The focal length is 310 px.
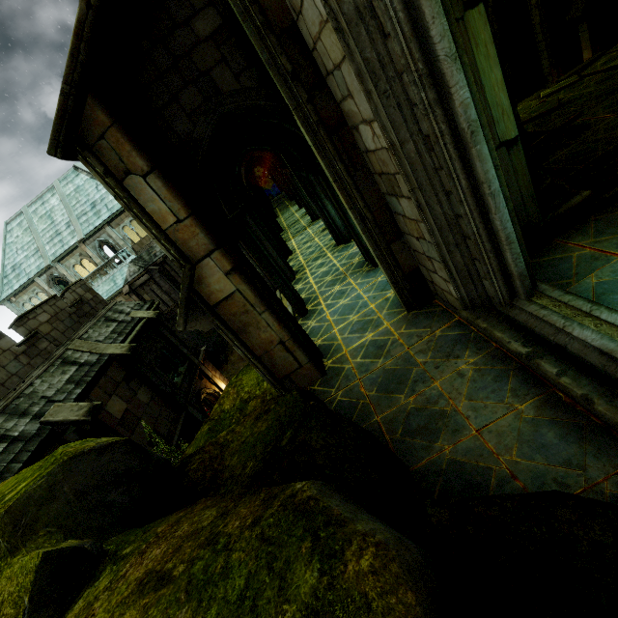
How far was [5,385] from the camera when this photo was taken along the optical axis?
423 inches

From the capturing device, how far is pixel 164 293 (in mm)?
30375

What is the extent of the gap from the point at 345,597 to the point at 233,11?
6021 millimetres

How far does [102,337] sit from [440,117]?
657 inches

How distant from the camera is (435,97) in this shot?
3.00 meters

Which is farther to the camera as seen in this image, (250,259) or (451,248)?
(250,259)

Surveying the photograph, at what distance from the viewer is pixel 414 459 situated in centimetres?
390

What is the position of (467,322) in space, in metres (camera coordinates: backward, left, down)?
(-4.85, -2.49, 0.20)

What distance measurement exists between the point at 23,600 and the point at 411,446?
401 centimetres

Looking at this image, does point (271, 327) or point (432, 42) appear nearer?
point (432, 42)

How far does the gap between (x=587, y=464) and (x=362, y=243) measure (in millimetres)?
6235

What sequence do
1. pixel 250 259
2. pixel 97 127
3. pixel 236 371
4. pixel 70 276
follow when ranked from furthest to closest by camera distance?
pixel 70 276 > pixel 236 371 > pixel 250 259 > pixel 97 127

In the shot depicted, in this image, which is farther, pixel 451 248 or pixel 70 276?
pixel 70 276

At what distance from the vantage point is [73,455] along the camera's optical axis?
148 inches

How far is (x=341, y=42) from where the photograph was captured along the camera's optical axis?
3.23 m

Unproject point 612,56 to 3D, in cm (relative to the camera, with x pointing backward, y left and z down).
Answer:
(-1112, -1093, -908)

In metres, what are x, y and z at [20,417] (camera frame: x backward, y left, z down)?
(-10.05, 9.37, 3.53)

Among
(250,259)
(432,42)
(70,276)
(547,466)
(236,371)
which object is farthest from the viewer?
(70,276)

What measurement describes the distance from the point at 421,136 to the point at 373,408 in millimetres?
3806

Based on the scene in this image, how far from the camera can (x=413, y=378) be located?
192 inches

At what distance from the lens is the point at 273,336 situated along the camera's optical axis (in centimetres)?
563

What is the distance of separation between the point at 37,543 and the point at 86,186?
36.5 metres

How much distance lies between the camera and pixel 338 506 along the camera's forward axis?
212cm
